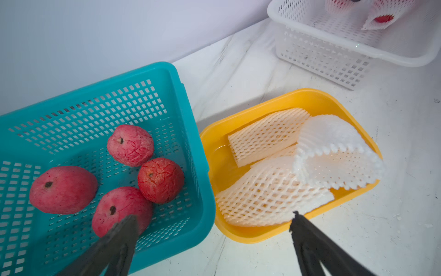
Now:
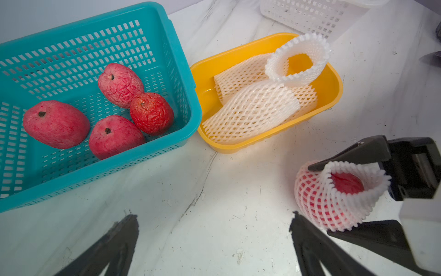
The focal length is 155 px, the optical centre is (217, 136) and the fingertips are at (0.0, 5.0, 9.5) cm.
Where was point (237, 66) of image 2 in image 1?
[254, 127]
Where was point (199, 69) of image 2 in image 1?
[211, 131]
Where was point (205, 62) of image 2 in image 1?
[217, 125]
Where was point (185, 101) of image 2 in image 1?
[195, 182]
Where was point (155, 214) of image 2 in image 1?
out of view
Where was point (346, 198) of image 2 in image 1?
out of view
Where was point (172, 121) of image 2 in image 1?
[182, 185]
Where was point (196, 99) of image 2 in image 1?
[208, 187]
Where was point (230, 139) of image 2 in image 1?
[248, 221]
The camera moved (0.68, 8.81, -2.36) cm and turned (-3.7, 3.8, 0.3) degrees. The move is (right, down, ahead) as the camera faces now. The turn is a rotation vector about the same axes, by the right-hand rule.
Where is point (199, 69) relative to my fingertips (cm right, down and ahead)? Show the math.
Same point in image 1: (211, 131)
Lens distortion: small, but non-square pixels can throw off triangulation
Depth ≈ 27.9 cm
Right of the camera ≈ -3.1 cm
Down from the camera ≈ -11.2 cm
From the fingertips = (right, down, depth) - fingertips = (-3.1, -11.2, 27.9) - (0.0, 5.0, 9.5) = (-3.1, -16.2, 18.4) cm
If I closed now, would that point be between the fingertips? no
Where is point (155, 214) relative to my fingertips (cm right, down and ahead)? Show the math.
Same point in image 1: out of view, so can't triangulate
Depth ≈ 24.9 cm
Right of the camera ≈ -9.9 cm
Down from the camera ≈ 11.7 cm
From the fingertips = (right, down, depth) - fingertips = (-9.9, 11.7, 24.9) - (0.0, 5.0, 9.5) = (-9.9, 6.7, 15.4) cm
If I closed now, would that point be between the fingertips? no
